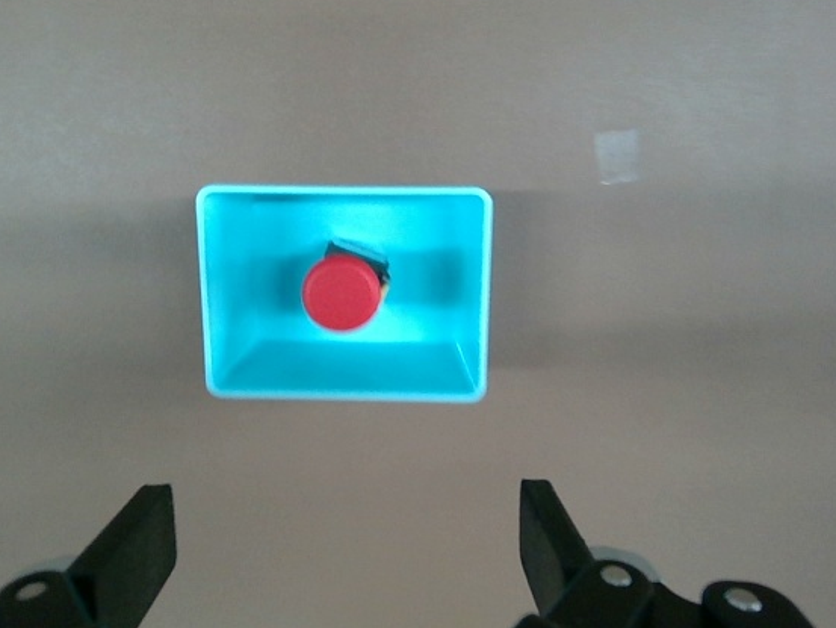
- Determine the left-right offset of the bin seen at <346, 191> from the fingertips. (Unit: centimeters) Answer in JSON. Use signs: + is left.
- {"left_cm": 1.0}
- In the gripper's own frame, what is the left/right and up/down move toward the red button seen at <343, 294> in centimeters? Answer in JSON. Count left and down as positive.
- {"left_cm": 1.1, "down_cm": -4.1}
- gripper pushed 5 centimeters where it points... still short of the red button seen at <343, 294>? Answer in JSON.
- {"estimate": true}
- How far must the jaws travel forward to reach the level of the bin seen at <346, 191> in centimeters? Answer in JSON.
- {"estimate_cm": 13.8}
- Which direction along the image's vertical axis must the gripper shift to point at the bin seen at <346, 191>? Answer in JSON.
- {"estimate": "up"}
